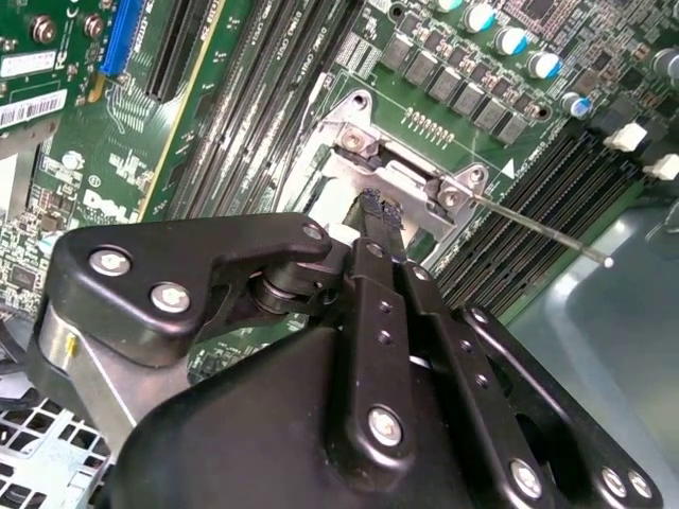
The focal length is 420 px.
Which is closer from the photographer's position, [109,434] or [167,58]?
[109,434]

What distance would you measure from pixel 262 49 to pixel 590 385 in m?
0.173

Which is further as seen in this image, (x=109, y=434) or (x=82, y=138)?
(x=82, y=138)

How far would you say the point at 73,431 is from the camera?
256 millimetres

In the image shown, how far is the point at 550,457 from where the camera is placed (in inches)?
3.60

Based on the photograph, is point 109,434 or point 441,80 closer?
point 109,434

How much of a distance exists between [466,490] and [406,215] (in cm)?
11.7

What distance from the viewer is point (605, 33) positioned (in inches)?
5.65

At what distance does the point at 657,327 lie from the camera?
0.480 feet

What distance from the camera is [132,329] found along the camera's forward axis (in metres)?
0.064

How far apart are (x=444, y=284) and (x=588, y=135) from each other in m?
0.084

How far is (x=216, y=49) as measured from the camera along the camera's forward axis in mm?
131

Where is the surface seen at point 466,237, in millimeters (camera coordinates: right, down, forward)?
(57, -7, 186)

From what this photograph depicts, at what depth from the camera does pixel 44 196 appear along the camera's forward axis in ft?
0.613

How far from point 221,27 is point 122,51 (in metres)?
0.051

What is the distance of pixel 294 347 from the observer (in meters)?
0.078

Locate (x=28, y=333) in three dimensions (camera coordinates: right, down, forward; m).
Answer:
(-0.180, 0.047, 0.242)
